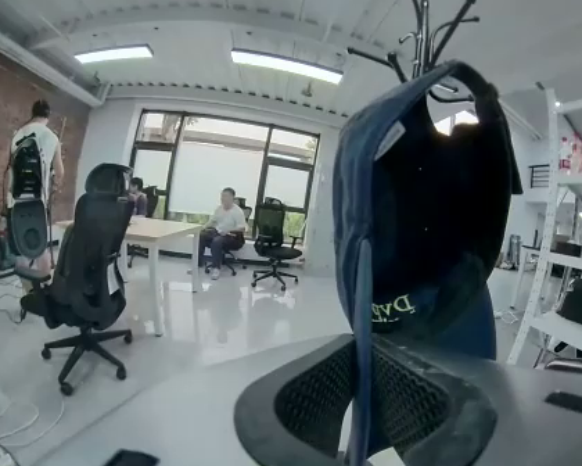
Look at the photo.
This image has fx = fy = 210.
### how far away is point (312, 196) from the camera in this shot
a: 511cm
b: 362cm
b

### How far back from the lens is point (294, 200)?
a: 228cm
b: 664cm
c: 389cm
c

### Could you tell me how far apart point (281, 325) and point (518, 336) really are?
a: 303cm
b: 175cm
b

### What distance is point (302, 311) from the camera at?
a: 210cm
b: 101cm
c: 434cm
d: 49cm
a

